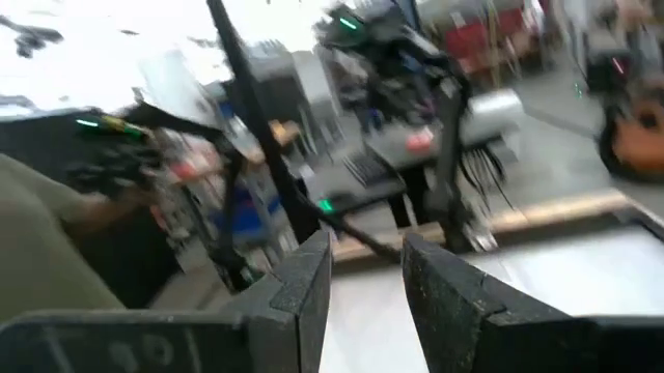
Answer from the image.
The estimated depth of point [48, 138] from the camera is 1.98 m.
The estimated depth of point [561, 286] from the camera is 0.63 m.
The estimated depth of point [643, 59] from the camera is 3.50 m.
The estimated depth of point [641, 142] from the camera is 2.96 m.
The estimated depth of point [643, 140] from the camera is 2.97 m.
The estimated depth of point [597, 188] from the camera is 2.71 m.
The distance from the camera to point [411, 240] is 0.10 m.
